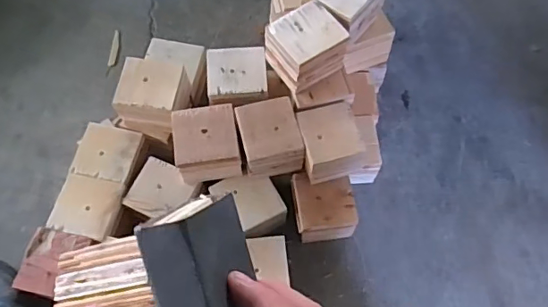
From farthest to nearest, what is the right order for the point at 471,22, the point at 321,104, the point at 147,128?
1. the point at 471,22
2. the point at 147,128
3. the point at 321,104

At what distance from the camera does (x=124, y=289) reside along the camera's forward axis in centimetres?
32.2

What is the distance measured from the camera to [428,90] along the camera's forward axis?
37.27 inches

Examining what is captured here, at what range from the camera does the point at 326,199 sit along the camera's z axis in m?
0.760

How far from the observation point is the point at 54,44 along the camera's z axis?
1.023 meters

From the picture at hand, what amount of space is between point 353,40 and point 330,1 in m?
0.078

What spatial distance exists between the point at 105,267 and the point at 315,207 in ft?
1.494

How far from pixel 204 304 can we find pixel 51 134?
0.746 meters

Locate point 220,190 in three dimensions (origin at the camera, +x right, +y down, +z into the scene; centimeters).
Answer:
(-8.4, 5.8, 78.4)

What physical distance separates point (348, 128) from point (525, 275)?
1.233 ft

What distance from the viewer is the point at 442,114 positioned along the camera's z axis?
0.925 metres

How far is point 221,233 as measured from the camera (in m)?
0.318

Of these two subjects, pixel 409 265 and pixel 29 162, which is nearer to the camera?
pixel 409 265

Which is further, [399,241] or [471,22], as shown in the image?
[471,22]

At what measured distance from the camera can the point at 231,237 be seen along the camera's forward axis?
0.331 m

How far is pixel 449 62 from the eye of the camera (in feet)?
3.194

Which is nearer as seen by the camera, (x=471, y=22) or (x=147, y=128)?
(x=147, y=128)

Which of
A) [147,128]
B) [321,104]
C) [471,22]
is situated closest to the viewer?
[321,104]

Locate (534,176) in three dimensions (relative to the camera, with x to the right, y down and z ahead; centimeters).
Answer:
(45.5, 4.0, 86.9)

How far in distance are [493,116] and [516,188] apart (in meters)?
0.142

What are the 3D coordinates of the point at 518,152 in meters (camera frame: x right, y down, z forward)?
(0.438, -0.002, 0.889)

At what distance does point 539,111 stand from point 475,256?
31.7 cm

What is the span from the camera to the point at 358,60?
843 mm
